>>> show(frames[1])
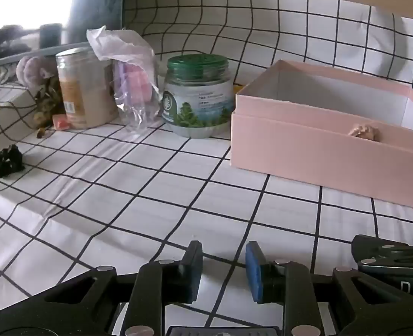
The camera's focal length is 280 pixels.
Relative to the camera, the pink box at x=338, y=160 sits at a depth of eight inches.
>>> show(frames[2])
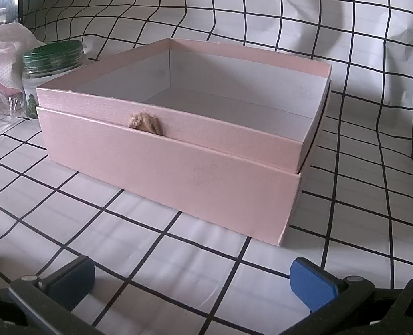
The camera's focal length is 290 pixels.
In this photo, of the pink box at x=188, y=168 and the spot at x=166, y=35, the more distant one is the spot at x=166, y=35.
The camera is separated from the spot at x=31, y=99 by ten inches.
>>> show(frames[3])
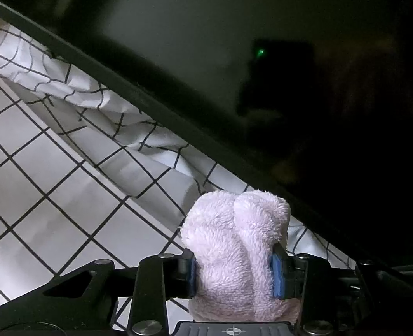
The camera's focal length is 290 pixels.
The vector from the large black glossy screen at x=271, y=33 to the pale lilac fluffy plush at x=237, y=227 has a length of six inches.
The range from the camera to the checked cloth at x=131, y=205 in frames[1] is eight inches.
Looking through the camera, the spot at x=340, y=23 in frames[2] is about twelve inches away.
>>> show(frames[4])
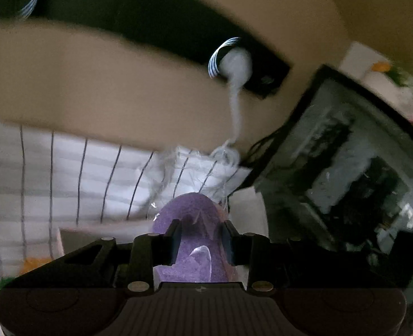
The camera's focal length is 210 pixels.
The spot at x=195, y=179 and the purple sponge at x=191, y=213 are nine inches apart.
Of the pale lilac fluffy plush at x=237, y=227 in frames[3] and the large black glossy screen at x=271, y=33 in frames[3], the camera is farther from the large black glossy screen.
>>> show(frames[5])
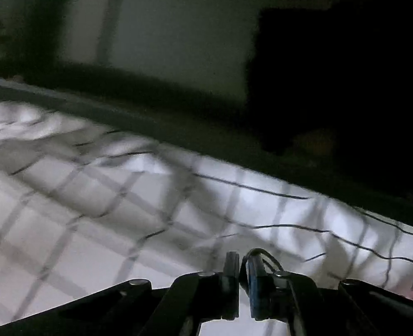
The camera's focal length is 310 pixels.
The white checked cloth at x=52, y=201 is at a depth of eight inches.
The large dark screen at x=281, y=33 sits seven inches from the camera.
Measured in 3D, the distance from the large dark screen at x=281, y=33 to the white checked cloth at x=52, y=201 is seven inches.
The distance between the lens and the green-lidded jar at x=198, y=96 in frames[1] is eleven inches.
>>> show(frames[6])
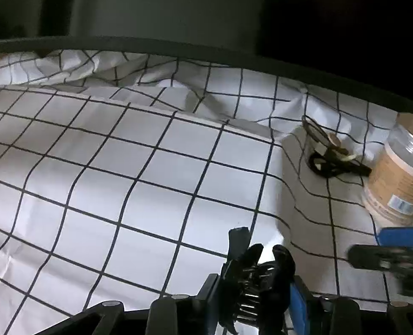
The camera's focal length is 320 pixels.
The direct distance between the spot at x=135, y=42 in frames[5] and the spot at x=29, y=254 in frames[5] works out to six inches.
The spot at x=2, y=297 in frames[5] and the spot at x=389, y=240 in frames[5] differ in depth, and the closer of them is the spot at x=2, y=297 in frames[5].
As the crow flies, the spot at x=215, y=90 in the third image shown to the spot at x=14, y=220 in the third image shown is eight inches.
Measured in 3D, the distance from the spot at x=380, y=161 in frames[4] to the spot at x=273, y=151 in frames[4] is eight inches.
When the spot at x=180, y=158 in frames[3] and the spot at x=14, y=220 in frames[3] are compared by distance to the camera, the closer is the spot at x=14, y=220 in frames[3].
